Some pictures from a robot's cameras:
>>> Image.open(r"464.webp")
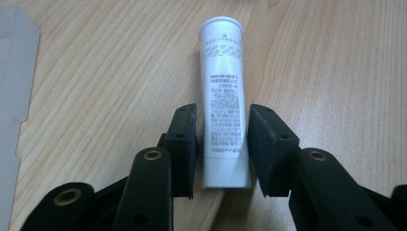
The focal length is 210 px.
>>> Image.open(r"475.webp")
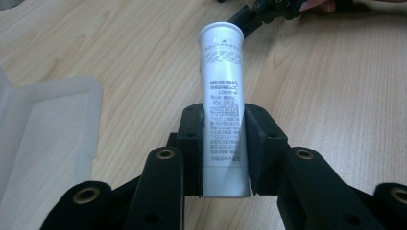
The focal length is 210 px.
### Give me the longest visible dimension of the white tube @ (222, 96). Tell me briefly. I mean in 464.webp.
It's about 3 inches long.

